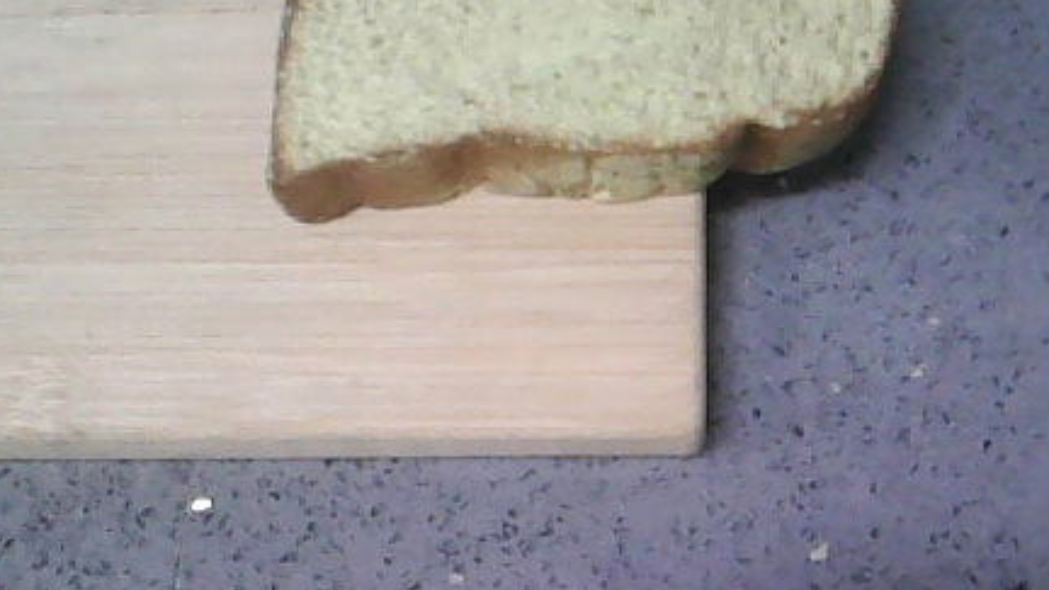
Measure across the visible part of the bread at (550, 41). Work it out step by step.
Physical size ≈ 13.3 cm
Opposite edges: (282, 41), (887, 41)
Size in pixels = 887 − 282 = 605 px
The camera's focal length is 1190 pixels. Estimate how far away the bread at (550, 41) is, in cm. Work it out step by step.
Depth = focal length × physical size ÷ size in pixels = 1190 × 13.3 ÷ 605 = 26.2 cm
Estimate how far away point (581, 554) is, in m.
0.26
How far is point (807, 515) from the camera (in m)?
0.26
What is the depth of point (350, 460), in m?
0.27
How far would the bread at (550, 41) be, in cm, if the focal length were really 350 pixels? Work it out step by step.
Depth = focal length × physical size ÷ size in pixels = 350 × 13.3 ÷ 605 = 7.7 cm
